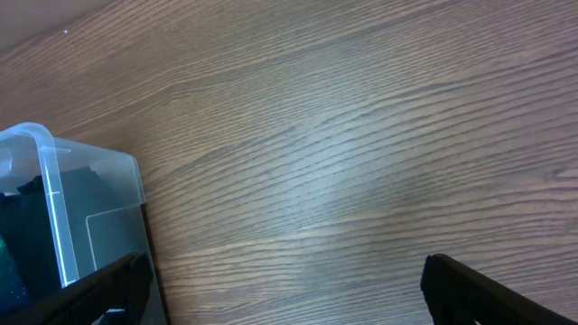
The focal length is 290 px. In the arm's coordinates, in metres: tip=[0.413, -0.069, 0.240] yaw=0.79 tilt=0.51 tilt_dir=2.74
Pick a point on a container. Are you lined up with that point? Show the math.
Container: pixel (85, 176)
Spot straight below the gripper: (331, 201)
Offset right in the picture ≈ -0.252 m
Offset up in the picture ≈ 0.027 m
Picture right, in the arm's axes = (cos(yaw), sin(yaw)) = (cos(0.79), sin(0.79)) = (0.704, 0.710)
Picture up, in the arm's axes = (-sin(yaw), cos(yaw)) = (-0.710, 0.704)
Move = offset right × picture right + offset up × picture up = -0.252 × (0.704, 0.710) + 0.027 × (-0.710, 0.704) = (-0.197, -0.160) m
Goal = tip + move = (0.413, -0.069) + (-0.197, -0.160) = (0.216, -0.229) m
Length of the move = √((-0.197)² + (-0.160)²) = 0.254 m
Lined up (within 0.02 m)? 0.254 ≥ 0.02, so no
